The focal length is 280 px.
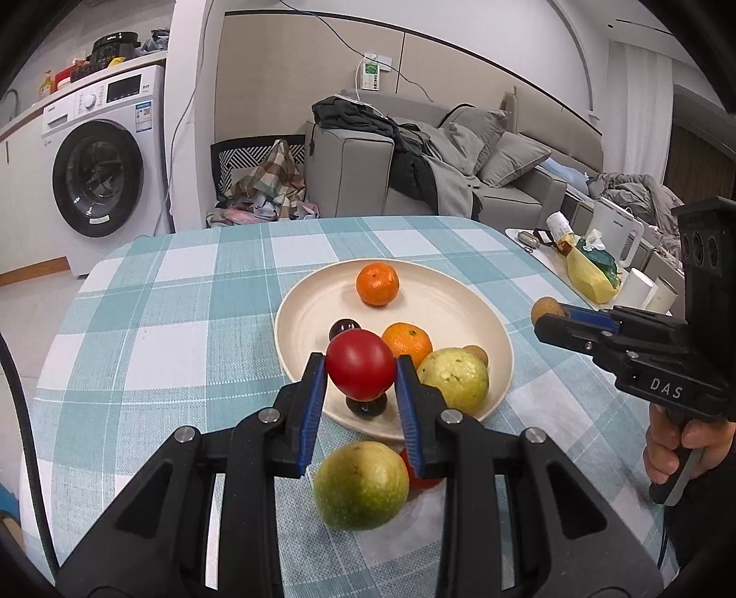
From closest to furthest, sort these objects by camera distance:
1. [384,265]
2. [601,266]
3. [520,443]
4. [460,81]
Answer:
[520,443] → [384,265] → [601,266] → [460,81]

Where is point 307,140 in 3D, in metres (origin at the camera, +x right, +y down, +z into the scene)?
(-0.280, -0.772, 1.323)

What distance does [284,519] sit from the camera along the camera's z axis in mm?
115

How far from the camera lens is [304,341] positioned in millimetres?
224

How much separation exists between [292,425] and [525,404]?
0.685ft

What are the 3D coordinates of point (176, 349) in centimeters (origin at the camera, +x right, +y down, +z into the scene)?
(-15.6, 5.3, 19.8)

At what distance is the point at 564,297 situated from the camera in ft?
1.120

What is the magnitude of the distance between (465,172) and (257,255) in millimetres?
1112

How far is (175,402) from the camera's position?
161mm

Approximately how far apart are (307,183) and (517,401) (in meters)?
1.402

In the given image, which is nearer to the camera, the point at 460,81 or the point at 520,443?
the point at 520,443

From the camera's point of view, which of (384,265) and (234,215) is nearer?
(384,265)

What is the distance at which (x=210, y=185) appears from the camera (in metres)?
1.220

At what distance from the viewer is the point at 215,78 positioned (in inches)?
40.10

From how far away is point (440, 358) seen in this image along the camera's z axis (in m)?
0.168

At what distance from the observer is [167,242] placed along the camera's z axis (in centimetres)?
33.1

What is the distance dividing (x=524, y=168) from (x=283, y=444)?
1620mm
